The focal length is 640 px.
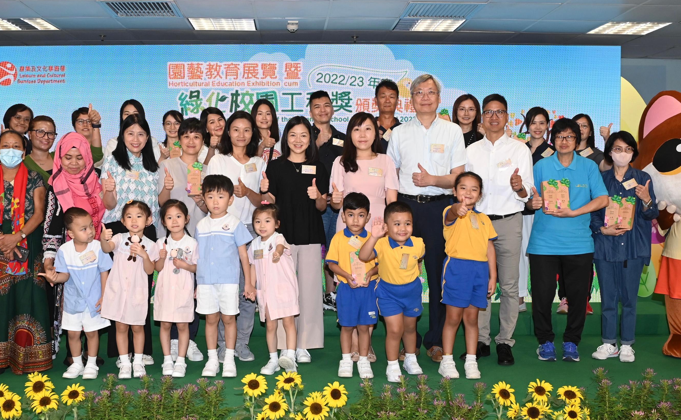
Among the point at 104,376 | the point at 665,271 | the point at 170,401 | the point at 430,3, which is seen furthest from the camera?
the point at 430,3

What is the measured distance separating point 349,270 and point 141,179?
5.10 feet

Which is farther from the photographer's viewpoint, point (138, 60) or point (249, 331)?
point (138, 60)

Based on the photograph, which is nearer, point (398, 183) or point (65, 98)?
point (398, 183)

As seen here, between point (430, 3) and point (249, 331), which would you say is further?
point (430, 3)

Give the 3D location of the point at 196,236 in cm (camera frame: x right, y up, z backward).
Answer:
(-93, -17, -407)

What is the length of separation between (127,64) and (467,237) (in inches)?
205

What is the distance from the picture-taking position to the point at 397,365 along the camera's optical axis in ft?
12.9

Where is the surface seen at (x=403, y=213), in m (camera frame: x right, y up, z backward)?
(0.38, -0.02, -3.88)

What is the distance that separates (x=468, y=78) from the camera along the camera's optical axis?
7839mm

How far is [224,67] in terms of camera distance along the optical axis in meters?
7.66

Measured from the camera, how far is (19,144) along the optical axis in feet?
13.1

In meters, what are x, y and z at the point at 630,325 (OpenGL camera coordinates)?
(2.10, -0.85, -4.75)

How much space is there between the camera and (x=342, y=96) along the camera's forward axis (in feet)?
25.3

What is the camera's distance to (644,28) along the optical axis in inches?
314

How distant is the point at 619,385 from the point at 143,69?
607 centimetres

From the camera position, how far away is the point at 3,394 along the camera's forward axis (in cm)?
284

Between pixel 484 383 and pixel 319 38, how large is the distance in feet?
17.6

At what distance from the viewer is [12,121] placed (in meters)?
4.61

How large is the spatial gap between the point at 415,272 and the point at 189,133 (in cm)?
177

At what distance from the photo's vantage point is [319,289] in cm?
436

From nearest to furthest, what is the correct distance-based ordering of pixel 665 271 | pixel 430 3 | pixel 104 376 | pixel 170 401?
pixel 170 401 → pixel 104 376 → pixel 665 271 → pixel 430 3

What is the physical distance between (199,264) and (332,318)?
68.2 inches
